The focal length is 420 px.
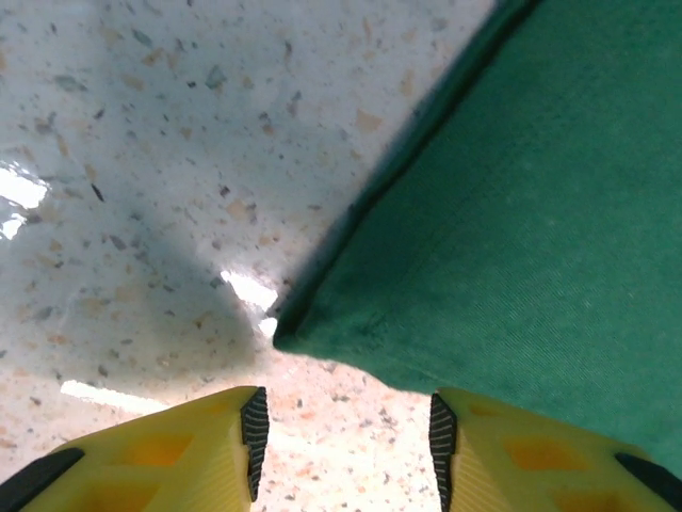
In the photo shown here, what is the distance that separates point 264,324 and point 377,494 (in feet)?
0.298

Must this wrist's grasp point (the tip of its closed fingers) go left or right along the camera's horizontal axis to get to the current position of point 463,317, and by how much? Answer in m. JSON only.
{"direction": "right", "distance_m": 0.031}

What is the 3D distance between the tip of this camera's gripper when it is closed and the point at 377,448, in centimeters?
4.9

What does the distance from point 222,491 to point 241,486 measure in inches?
0.44

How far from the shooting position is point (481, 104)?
84 mm

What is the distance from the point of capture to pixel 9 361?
82 mm

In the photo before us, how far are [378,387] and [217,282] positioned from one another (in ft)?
0.188

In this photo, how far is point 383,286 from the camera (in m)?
0.099

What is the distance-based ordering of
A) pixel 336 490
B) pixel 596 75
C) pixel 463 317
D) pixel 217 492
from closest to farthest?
1. pixel 217 492
2. pixel 596 75
3. pixel 463 317
4. pixel 336 490

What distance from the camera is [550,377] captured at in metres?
0.134

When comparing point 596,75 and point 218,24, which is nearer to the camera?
point 218,24

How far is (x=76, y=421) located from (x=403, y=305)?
0.081 metres

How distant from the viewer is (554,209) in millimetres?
102

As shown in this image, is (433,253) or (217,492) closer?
(217,492)

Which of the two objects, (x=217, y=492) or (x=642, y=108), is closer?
(x=217, y=492)

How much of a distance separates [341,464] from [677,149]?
129 millimetres

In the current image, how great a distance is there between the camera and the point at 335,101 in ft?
0.247

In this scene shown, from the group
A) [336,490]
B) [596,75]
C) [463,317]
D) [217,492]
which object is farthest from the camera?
[336,490]

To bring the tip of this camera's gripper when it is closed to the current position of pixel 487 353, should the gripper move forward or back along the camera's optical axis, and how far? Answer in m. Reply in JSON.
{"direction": "forward", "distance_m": 0.027}

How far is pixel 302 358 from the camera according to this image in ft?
0.340

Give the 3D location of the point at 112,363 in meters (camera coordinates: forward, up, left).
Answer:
(0.089, -0.023, 0.049)

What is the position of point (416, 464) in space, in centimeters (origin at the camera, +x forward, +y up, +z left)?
(14.3, -7.3, -2.6)

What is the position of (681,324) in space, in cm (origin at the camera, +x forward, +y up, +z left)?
(13.8, -2.3, -11.4)

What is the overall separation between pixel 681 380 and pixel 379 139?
0.154 meters

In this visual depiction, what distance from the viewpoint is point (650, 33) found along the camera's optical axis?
0.285ft

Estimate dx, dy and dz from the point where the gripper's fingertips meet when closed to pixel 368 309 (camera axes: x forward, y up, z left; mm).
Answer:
(7, 21, -5)

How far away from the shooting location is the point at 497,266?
0.348 feet
